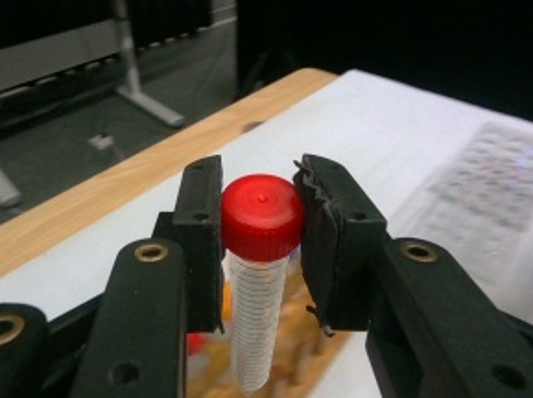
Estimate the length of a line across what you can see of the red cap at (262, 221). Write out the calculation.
Real size ≈ 2.1 cm
Opposite edges: (262, 175), (262, 260)
Size in pixels = 260 - 175 = 85 px
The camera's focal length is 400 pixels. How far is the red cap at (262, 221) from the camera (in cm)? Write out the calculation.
Depth = focal length × real size / size in pixels = 400 × 2.1 / 85 = 9.9 cm
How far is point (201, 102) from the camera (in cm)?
193.7
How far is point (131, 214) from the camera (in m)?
0.44
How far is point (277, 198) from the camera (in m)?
0.10
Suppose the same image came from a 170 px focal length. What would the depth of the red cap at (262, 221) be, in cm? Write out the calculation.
Depth = focal length × real size / size in pixels = 170 × 2.1 / 85 = 4.2 cm
